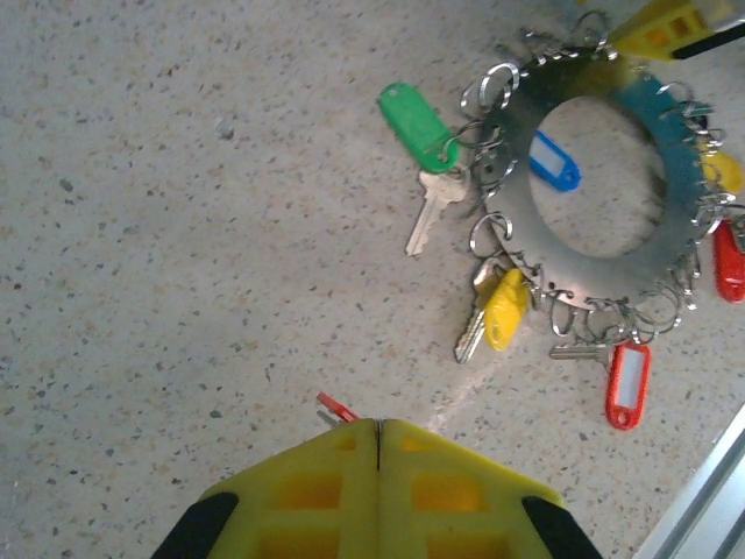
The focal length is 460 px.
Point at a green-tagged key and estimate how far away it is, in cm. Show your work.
Position in the image: (410, 115)
Endpoints: (389, 86), (450, 168)
Apparent size = √((450 − 389)² + (168 − 86)²) = 102 px
True size ≈ 4.8 cm
Depth = focal length × true size / apparent size = 460 × 4.8 / 102 = 21.6 cm
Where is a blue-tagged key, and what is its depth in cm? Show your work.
Position in the image: (552, 163)
Endpoints: (531, 145), (577, 186)
Apparent size = √((577 − 531)² + (186 − 145)²) = 62 px
True size ≈ 3.2 cm
Depth = focal length × true size / apparent size = 460 × 3.2 / 62 = 23.7 cm
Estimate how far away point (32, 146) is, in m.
0.170
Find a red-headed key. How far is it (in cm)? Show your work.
Position in the image: (632, 360)
Endpoints: (621, 429), (634, 344)
Apparent size = √((634 − 621)² + (429 − 344)²) = 86 px
True size ≈ 4.4 cm
Depth = focal length × true size / apparent size = 460 × 4.4 / 86 = 23.5 cm
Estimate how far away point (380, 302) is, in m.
0.203
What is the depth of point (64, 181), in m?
0.172
